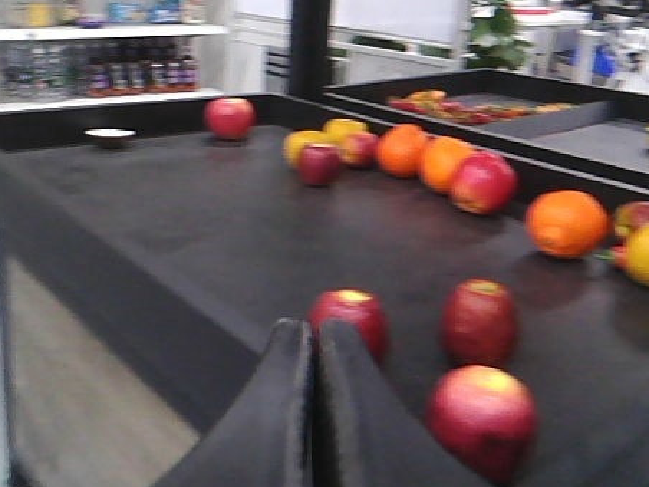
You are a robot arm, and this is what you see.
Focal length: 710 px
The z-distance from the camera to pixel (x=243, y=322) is 58.0 centimetres.
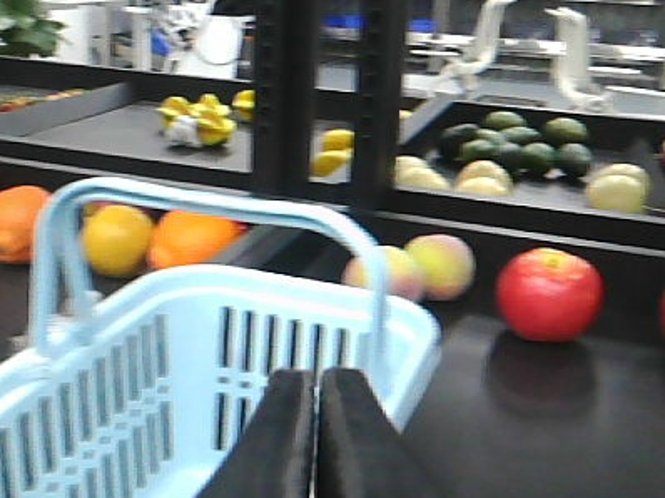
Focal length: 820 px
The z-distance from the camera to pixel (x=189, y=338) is 56.3 centimetres.
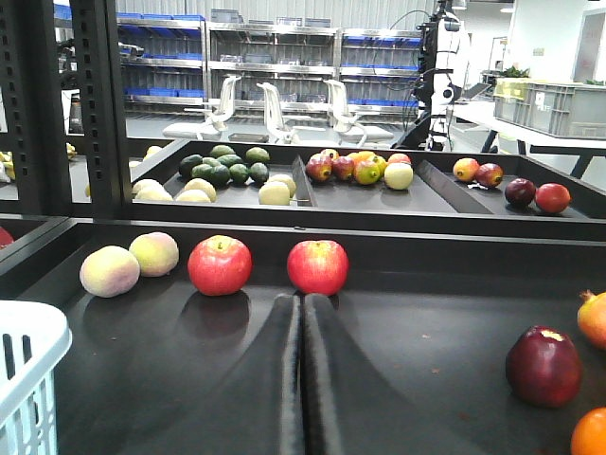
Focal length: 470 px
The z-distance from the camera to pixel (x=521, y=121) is 235.9 centimetres.
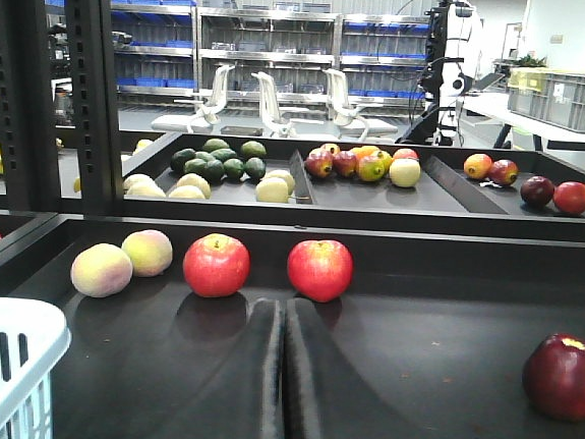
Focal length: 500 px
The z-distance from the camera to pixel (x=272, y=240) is 84.4 centimetres.
